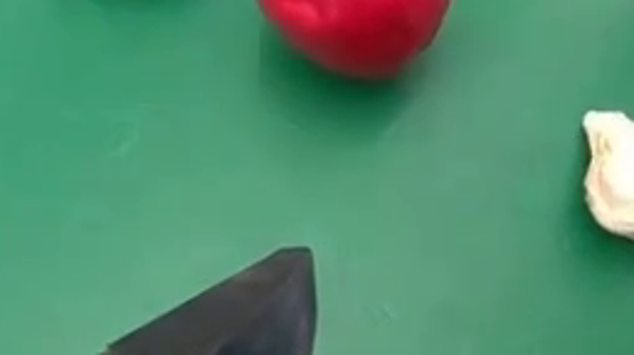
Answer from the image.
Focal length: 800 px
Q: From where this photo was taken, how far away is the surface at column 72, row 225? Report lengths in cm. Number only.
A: 27.5
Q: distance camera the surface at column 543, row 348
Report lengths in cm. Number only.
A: 26.5
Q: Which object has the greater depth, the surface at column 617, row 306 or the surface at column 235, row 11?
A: surface at column 235, row 11
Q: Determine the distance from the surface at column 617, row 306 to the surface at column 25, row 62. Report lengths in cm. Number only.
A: 22.6
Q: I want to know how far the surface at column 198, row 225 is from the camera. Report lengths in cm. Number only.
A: 27.7
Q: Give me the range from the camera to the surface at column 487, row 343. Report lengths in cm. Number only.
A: 26.4
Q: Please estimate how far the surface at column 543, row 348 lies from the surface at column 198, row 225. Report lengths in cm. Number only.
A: 12.3
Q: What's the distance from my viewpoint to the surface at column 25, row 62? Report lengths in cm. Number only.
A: 30.2
